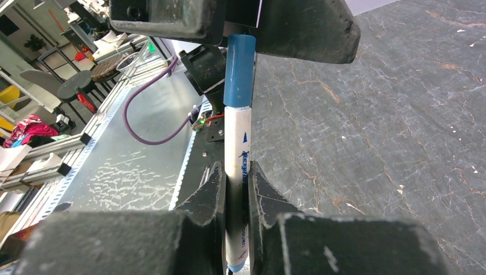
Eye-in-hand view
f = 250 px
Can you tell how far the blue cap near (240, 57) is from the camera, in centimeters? Roughly 10.2 centimeters.
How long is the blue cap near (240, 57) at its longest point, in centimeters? Roughly 3.0 centimeters.
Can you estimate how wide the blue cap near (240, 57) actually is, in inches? Roughly 0.5 inches.
